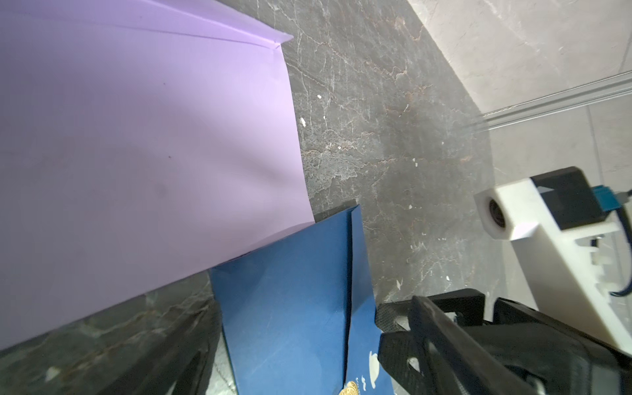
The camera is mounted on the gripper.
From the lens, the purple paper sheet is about 9 cm away.
